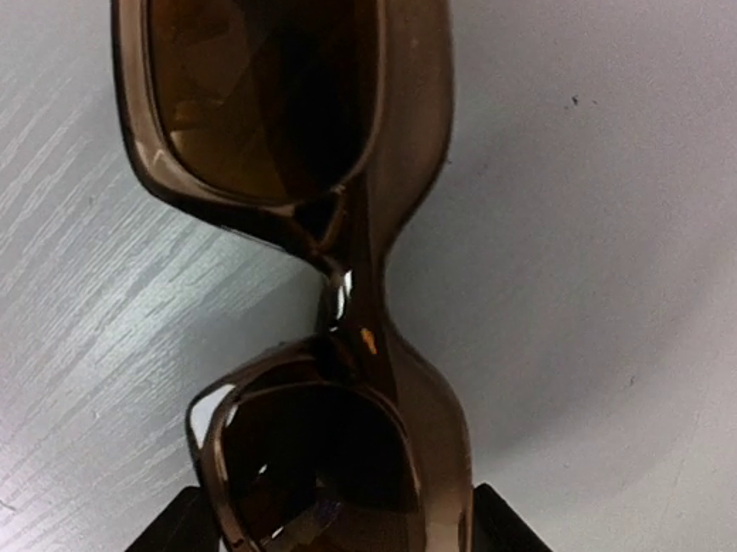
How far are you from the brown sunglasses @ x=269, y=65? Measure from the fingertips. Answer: 8.6 cm
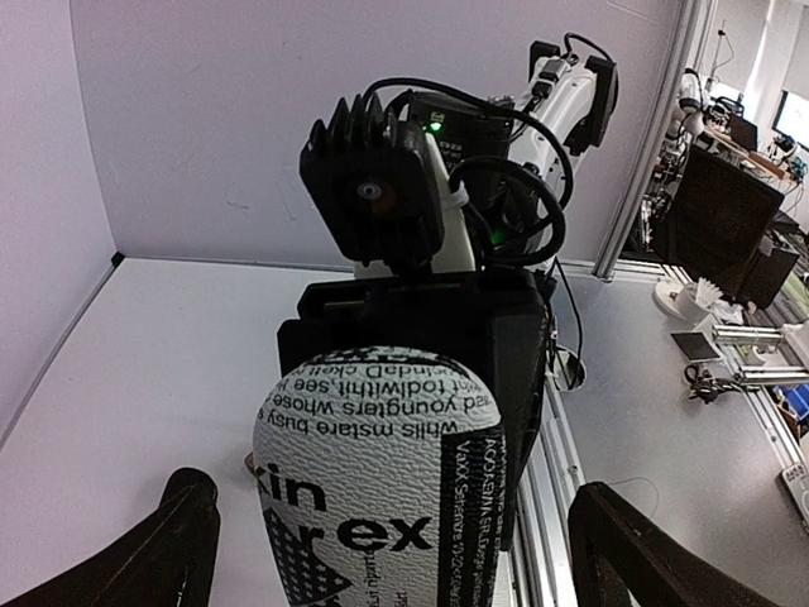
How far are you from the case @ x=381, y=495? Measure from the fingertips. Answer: 1.6 cm
